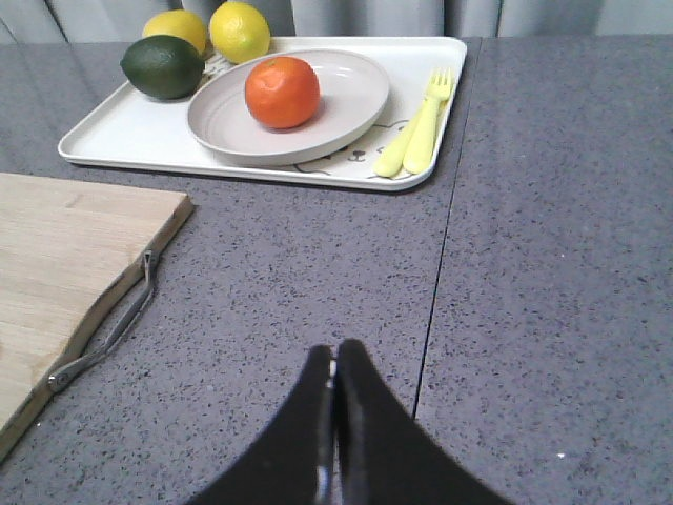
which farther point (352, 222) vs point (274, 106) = Point (274, 106)
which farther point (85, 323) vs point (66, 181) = Point (66, 181)
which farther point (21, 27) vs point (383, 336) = Point (21, 27)
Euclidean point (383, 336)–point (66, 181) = 32.8 cm
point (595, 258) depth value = 34.7 cm
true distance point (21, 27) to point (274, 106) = 55.6 cm
